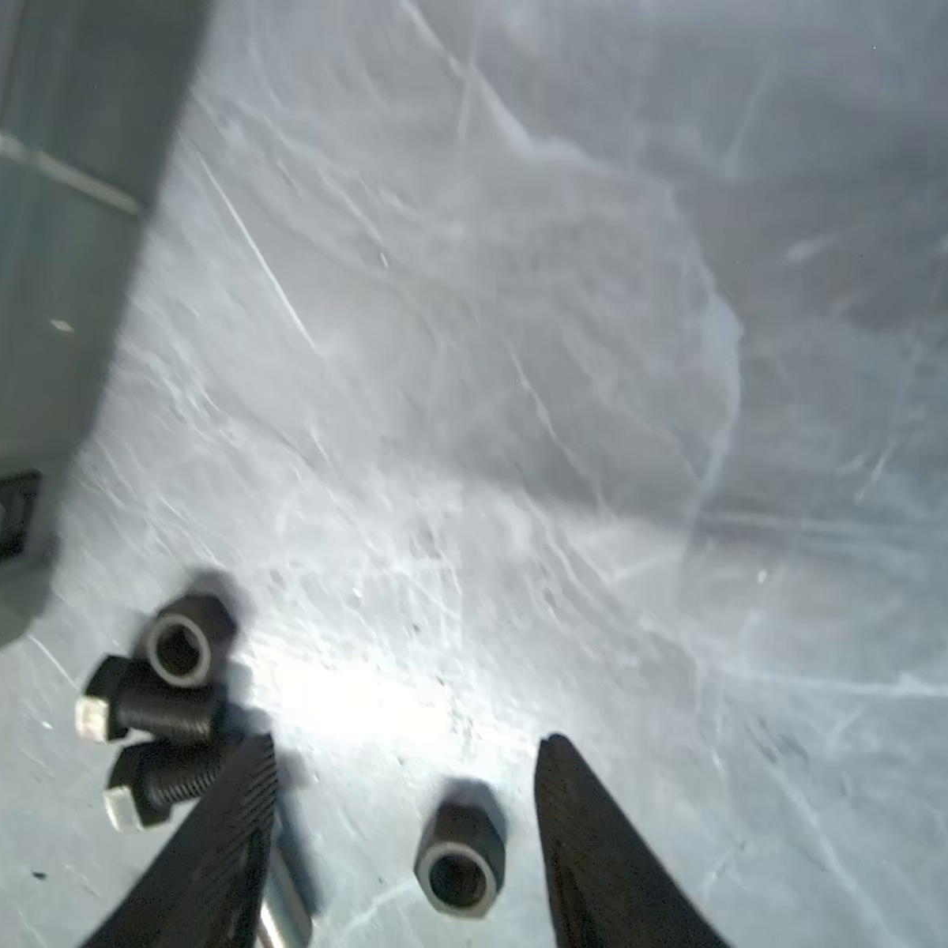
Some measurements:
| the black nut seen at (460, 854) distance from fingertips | 8.8cm |
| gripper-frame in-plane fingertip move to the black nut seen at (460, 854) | right 1.8cm, down 8.1cm |
